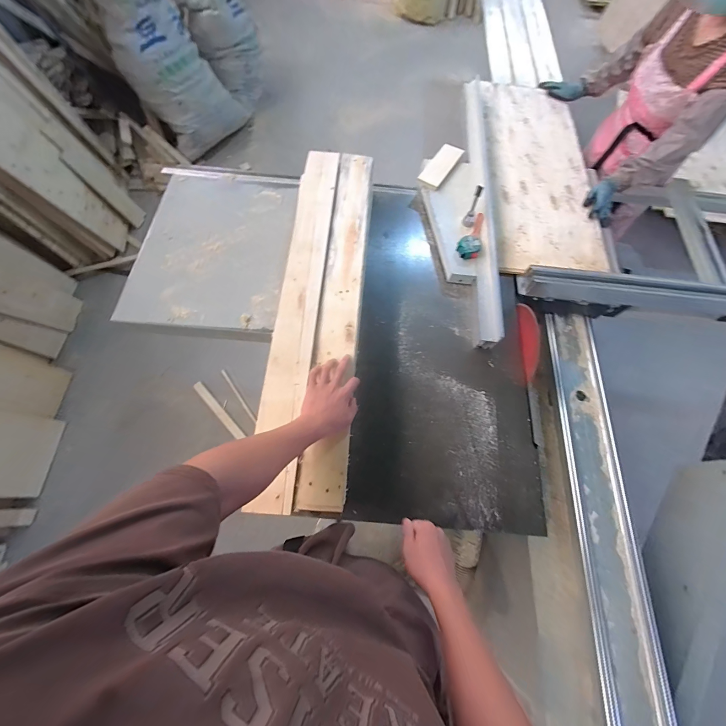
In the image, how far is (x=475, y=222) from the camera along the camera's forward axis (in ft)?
3.13

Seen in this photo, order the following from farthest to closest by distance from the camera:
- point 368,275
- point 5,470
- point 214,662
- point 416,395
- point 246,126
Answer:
point 246,126, point 5,470, point 368,275, point 416,395, point 214,662

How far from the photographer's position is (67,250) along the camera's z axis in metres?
0.99

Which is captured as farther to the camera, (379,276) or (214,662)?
(379,276)

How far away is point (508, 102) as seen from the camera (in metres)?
1.20

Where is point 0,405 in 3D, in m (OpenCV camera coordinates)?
(-1.013, 0.118, 0.898)

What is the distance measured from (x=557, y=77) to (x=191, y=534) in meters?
1.88

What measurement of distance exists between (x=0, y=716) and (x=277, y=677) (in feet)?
0.46

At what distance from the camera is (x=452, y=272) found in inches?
35.39

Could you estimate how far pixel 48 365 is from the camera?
0.99 m

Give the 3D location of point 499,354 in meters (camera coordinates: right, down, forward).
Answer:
(0.369, -0.023, 0.868)

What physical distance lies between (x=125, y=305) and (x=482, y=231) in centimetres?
95.1

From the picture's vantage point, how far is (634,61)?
1.07 metres

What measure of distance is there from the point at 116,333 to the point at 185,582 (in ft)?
3.54

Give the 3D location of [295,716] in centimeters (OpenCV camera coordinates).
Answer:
(-4.2, 22.1, 20.2)

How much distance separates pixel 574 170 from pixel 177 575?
1467mm

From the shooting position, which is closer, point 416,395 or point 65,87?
point 416,395

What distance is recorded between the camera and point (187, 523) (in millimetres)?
284

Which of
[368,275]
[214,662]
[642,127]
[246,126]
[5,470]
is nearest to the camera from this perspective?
[214,662]

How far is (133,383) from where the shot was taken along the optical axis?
1.16 m

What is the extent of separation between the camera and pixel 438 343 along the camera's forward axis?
0.87 m

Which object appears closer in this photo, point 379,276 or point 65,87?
point 379,276

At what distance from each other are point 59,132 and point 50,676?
1380 millimetres
